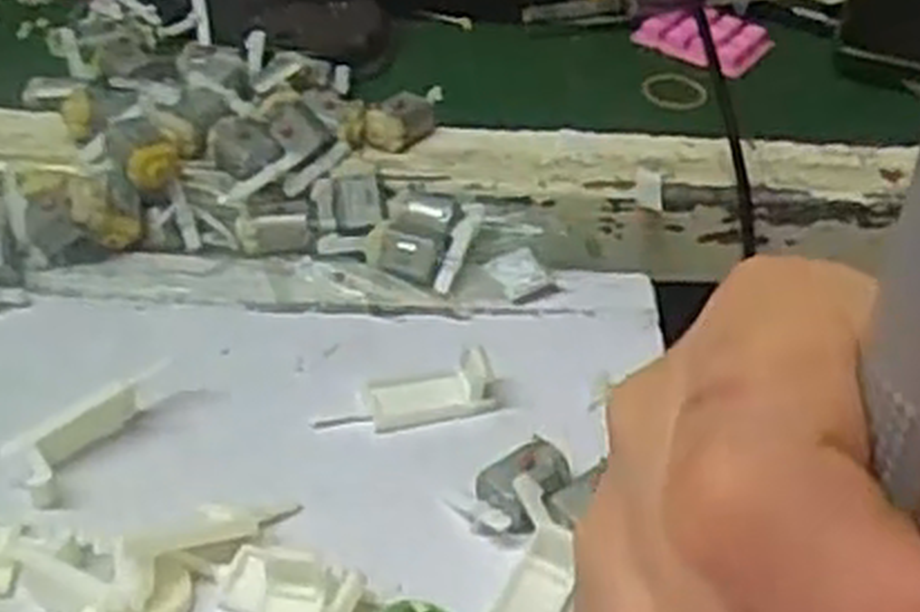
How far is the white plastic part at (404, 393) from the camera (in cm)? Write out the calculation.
Opposite edges: (312, 427), (491, 365)
Physical size ≈ 6.2 cm
Apparent size = √((491 - 312)² + (427 - 365)²) = 189 px
Focal length ≈ 1250 px
Distance = focal length × physical size / apparent size = 1250 × 6.2 / 189 = 41.0 cm
